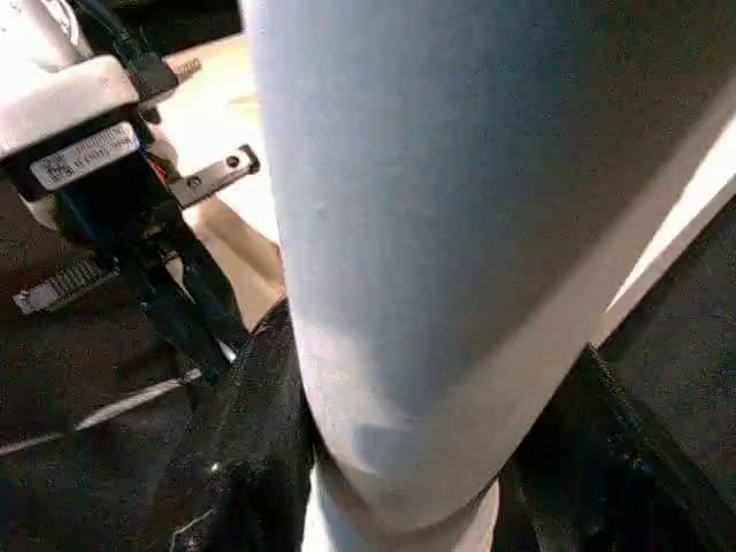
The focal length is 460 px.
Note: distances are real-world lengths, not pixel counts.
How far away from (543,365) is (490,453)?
0.021 m

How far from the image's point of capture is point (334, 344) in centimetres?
6.0

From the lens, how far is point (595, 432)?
0.066 meters

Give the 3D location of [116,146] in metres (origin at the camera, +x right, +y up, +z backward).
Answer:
(-0.092, 0.049, -0.165)

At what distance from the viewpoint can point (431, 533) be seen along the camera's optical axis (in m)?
0.086

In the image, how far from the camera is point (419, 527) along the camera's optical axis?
0.275 feet

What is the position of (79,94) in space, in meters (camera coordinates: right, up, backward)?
(-0.097, 0.062, -0.150)

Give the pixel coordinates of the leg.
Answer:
[460, 230]

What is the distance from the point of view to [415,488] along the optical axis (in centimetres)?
7.5

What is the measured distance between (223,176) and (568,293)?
0.757 feet

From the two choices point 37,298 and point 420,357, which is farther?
point 37,298

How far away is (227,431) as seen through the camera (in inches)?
2.50

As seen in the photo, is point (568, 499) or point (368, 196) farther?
point (568, 499)

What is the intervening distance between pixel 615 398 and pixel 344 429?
1.63 inches

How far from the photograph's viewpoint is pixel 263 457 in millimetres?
60

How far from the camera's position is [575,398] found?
71 mm

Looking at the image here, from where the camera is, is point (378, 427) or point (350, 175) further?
point (378, 427)

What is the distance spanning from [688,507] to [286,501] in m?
0.053
